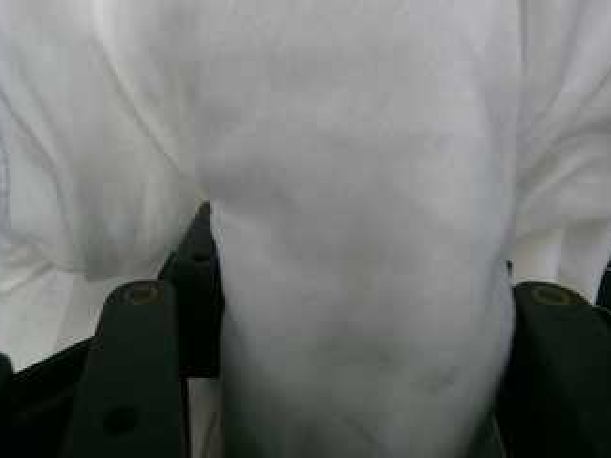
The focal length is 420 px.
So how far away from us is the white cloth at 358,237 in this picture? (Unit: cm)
Somewhere near 6.9 cm.

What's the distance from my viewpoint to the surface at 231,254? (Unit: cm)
It's about 7.9 cm away.

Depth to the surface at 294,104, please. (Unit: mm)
Approximately 73 mm.

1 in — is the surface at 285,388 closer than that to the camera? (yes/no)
No.

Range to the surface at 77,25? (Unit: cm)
Somewhere near 9.9 cm.

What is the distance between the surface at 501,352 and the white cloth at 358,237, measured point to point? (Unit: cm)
Straight line: 3.0 cm.

